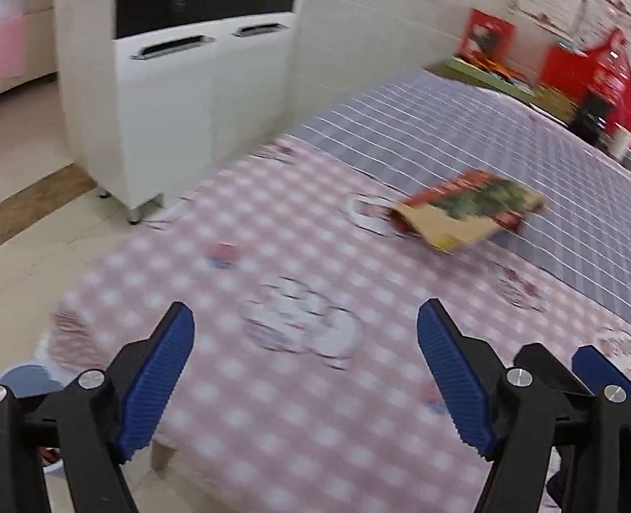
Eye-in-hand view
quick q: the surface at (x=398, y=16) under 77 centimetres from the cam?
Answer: no
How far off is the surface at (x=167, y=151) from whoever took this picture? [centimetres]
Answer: about 115.0 centimetres
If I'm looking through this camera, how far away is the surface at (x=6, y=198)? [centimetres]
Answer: about 112.9 centimetres
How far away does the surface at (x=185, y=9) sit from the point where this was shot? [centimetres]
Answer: about 84.6 centimetres
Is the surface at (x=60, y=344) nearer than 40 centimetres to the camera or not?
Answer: yes
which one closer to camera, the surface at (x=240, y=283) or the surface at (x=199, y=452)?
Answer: the surface at (x=199, y=452)
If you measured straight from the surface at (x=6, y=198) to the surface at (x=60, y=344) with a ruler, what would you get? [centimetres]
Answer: about 139.5 centimetres
